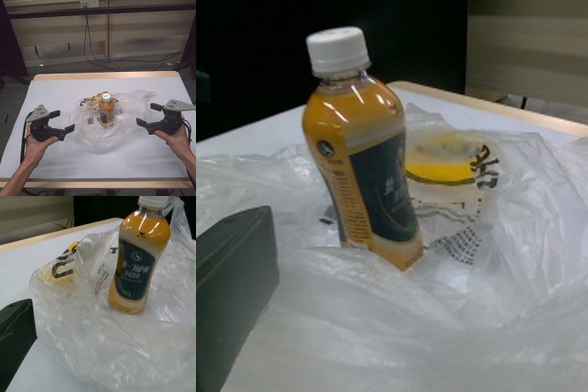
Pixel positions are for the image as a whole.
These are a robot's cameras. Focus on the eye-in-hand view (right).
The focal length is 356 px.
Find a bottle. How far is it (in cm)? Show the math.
Location: (365, 154)
Edge pixels: (312, 156), (403, 143)
Size in pixels = √((403 - 312)² + (156 - 143)²) = 92 px
Physical size ≈ 5.2 cm
Depth = focal length × physical size / size in pixels = 356 × 5.2 / 92 = 20.1 cm
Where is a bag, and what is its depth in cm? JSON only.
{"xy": [433, 325], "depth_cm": 21.6}
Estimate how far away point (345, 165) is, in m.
0.195
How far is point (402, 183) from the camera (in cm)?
22.3
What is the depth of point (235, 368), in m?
0.215
